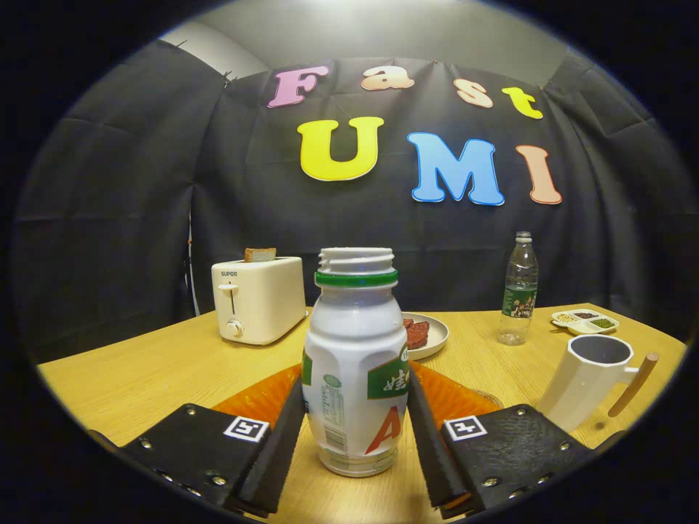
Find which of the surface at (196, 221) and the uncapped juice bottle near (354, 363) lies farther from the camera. the surface at (196, 221)
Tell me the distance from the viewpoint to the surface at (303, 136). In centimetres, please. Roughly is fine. around 77 cm
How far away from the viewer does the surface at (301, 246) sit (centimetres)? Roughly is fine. around 78 cm
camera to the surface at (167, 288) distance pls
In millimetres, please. around 683 mm
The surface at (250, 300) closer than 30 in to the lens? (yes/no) yes
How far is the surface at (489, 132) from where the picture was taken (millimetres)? around 684 mm
